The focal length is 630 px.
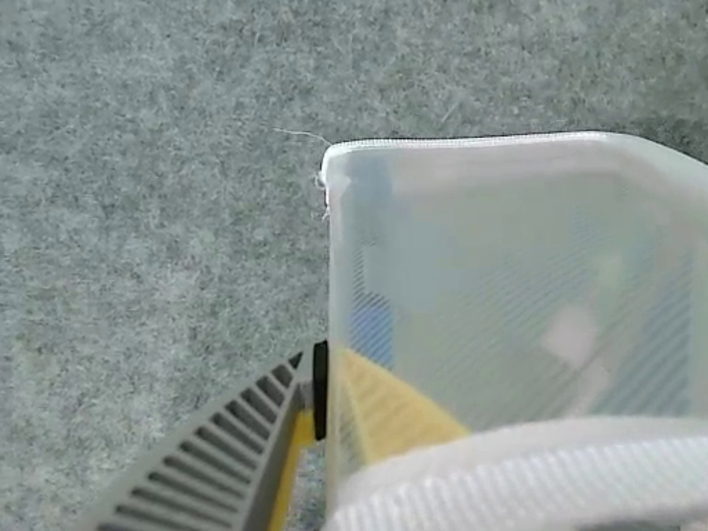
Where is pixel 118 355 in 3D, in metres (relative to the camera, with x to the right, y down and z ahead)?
(-0.098, 0.037, 0.260)

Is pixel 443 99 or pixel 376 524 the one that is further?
pixel 443 99

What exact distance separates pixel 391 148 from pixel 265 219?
0.195 feet

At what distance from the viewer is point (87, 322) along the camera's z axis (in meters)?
0.259

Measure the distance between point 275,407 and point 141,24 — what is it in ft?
0.697

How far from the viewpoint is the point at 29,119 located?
0.249m

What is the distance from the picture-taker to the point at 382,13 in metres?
0.253

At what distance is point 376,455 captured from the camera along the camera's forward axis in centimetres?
7.5

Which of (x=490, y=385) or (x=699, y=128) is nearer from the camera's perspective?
(x=490, y=385)

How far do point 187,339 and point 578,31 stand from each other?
0.206 meters

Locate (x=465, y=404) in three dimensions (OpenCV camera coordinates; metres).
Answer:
(0.037, 0.046, 0.209)

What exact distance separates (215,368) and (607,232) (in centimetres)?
16.1

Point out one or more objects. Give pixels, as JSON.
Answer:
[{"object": "white woven strap", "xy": [547, 471]}]

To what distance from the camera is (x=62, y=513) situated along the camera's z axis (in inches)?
10.44

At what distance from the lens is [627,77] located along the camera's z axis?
0.261 meters

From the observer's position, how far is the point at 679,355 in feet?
0.601

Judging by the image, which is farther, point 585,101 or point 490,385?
point 585,101

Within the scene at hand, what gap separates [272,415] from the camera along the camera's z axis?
0.275ft
